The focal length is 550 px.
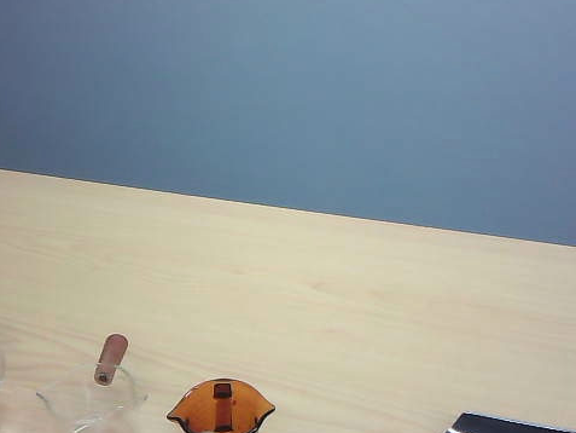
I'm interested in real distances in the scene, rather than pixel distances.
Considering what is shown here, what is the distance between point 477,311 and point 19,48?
71.2cm

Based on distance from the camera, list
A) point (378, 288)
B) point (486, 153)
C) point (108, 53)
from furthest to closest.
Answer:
point (108, 53) → point (486, 153) → point (378, 288)

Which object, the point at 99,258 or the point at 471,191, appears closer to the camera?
the point at 99,258

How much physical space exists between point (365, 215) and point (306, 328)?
0.916 feet

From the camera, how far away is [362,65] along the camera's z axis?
2.295 ft

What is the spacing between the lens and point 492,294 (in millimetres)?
626

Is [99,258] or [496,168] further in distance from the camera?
[496,168]

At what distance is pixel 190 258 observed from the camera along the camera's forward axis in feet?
2.193

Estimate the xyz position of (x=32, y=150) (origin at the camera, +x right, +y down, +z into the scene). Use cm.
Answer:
(-40.7, -10.4, 87.3)

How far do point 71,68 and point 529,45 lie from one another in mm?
603

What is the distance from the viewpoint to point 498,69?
668 mm

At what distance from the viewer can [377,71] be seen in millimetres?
699

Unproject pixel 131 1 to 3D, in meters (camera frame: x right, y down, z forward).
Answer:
(-0.206, -0.280, 0.732)

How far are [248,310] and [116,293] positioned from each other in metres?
0.147

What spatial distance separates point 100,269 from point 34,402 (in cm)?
21.1

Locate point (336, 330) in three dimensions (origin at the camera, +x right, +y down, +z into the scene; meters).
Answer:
(0.049, 0.115, 0.551)

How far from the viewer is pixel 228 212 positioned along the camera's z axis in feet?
2.598

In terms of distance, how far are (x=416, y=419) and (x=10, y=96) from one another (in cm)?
74.1

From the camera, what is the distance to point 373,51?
2.262 ft

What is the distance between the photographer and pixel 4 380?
46.6cm

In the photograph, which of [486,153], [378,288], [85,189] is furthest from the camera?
[85,189]

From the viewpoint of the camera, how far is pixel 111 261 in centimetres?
65.4
